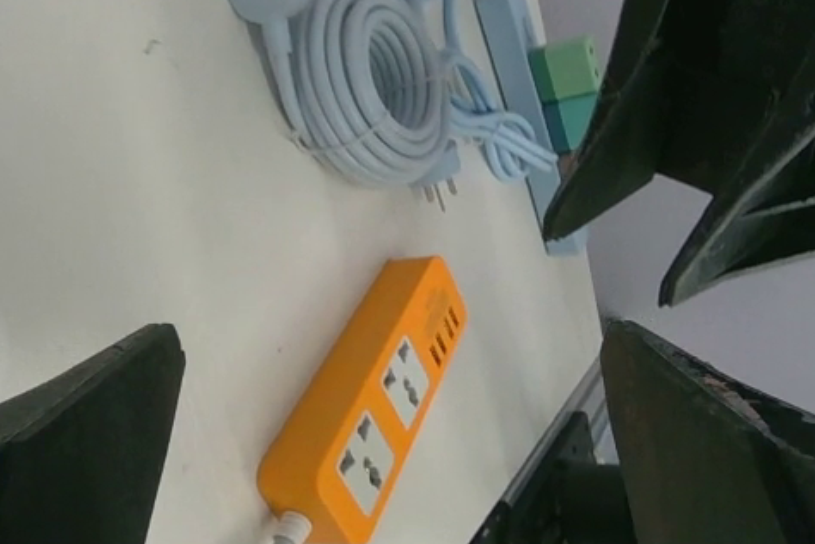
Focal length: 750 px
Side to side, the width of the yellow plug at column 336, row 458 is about 5.7 cm.
